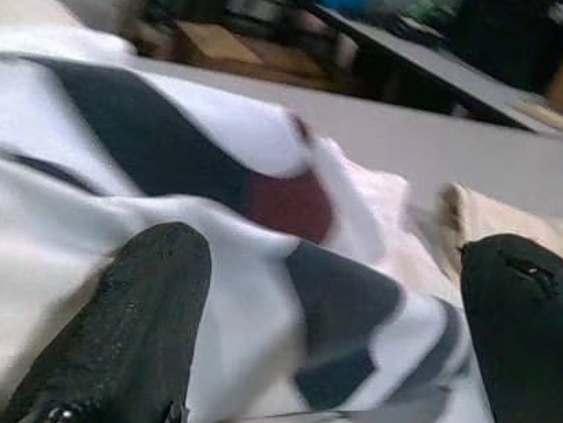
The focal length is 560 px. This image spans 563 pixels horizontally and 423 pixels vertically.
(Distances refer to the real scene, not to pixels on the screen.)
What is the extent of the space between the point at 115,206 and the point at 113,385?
0.168 feet

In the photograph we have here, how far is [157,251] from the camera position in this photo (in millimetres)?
86

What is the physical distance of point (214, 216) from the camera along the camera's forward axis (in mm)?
120

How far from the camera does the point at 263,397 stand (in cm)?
13.3

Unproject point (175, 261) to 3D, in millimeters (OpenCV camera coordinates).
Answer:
(-16, 8, 86)

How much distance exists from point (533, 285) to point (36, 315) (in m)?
0.078

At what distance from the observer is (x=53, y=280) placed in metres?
0.097

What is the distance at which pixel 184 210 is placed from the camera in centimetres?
11.7

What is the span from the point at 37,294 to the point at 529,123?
3.208 ft

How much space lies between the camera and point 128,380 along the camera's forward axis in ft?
0.210

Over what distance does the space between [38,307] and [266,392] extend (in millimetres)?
61

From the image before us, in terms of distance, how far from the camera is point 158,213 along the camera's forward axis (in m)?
0.113

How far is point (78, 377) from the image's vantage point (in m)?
0.061

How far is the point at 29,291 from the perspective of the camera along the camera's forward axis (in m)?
0.094

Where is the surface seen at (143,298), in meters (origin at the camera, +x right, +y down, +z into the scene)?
(-0.018, 0.012, 0.074)

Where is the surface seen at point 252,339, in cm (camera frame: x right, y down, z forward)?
(-0.6, 2.8, 12.4)
